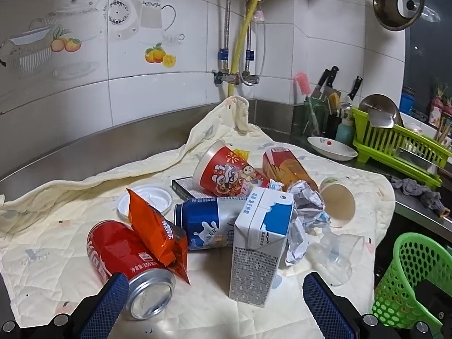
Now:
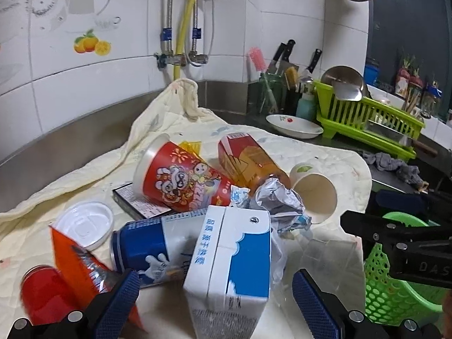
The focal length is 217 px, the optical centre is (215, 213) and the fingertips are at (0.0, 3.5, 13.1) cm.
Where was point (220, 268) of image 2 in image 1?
[258, 217]
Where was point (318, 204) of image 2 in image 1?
[339, 212]
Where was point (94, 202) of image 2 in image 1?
[155, 187]
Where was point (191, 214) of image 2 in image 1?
[239, 198]
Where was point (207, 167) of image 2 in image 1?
[253, 170]
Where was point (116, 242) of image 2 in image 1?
[179, 210]
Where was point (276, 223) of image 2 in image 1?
[302, 217]
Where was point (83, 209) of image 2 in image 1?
[144, 191]
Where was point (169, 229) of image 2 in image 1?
[221, 205]
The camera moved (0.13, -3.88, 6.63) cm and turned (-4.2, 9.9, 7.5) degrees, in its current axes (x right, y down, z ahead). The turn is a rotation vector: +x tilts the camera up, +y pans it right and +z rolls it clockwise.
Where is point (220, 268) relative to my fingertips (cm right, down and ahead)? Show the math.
Match in image 1: (258, 217)
Lens distortion: small
Without the rotation = (258, 217) rotated by (4.2, -9.9, -7.5) degrees = (219, 198)
Shift in y = 198 - 268 = -70 px
Pixels from centre = 198 - 213 = -15 px
Depth = (focal length * move down - pixels from centre * move ahead) / shift = (217 * (-3.88) - (-15) * 6.63) / (-70) = (-841.96 - (-99.45)) / (-70) = -742.51 / (-70) = 10.6 cm
Right of the camera = (x - centre x) * depth / focal length = (220 - 215) * 10.6 / 217 = 0.2 cm
Down from the camera = (y - centre y) * depth / focal length = (268 - 213) * 10.6 / 217 = 2.7 cm
Offset = (right, down, depth) - fingertips = (0.2, 2.7, 10.6) - (0.0, 3.5, 13.1) = (0.2, -0.8, -2.5) cm
Between the fingers? maybe
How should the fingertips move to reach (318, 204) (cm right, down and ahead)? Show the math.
Match in image 1: (339, 212)
Lens distortion: too large to triangulate
Estimated depth ~ 28.4 cm
Right of the camera ~ 14.6 cm
Down from the camera ~ -1.3 cm
Offset = (right, down, depth) - fingertips = (14.6, -1.3, 28.4) - (0.0, 3.5, 13.1) = (14.6, -4.8, 15.3) cm
Between the fingers? no
